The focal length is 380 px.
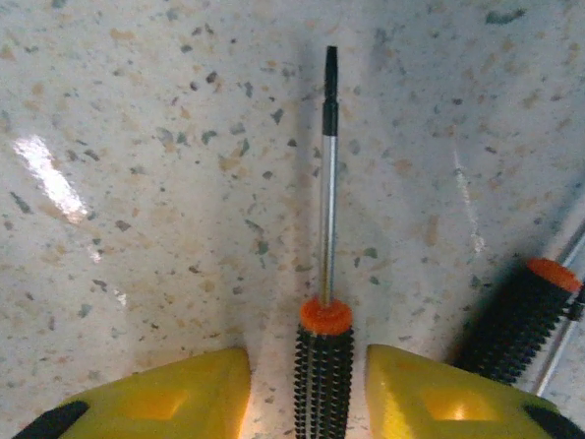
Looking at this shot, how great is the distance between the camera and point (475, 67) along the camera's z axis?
0.250 feet

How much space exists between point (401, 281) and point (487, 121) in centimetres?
4.0

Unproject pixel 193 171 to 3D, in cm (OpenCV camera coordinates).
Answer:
(-1.9, -0.9, 7.5)

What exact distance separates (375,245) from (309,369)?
0.031 m

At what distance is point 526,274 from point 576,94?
0.041 m

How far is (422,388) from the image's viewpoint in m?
0.068

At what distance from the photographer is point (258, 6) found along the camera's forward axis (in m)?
0.067

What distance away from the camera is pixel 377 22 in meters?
0.071

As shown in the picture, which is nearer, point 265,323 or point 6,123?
point 6,123

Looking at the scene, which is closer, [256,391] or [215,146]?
[215,146]

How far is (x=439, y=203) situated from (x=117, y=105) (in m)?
0.068

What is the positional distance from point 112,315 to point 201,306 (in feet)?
0.061

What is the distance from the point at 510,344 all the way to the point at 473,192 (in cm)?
3.6

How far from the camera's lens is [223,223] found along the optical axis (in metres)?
0.079

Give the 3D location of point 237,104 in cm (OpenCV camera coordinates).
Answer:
(-1.0, -2.1, 7.2)

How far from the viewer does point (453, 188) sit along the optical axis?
8.4 cm

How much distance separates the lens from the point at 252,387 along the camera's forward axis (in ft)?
0.305

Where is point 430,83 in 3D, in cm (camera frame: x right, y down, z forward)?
(2.7, -2.7, 7.6)

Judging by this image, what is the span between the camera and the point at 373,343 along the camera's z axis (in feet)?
0.309

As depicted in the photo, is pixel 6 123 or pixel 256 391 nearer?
pixel 6 123

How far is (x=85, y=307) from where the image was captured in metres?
0.080
